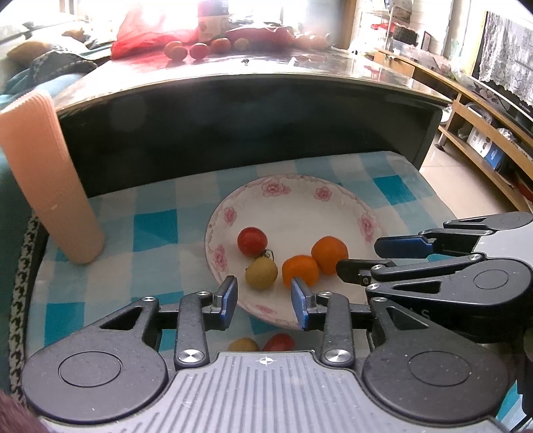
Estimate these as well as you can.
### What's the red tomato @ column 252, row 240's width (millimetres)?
29 millimetres

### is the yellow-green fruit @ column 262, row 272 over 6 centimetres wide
No

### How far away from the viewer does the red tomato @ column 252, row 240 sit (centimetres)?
23.1 centimetres

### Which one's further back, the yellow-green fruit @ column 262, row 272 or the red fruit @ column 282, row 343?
The yellow-green fruit

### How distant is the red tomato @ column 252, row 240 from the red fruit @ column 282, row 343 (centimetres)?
9.7 centimetres

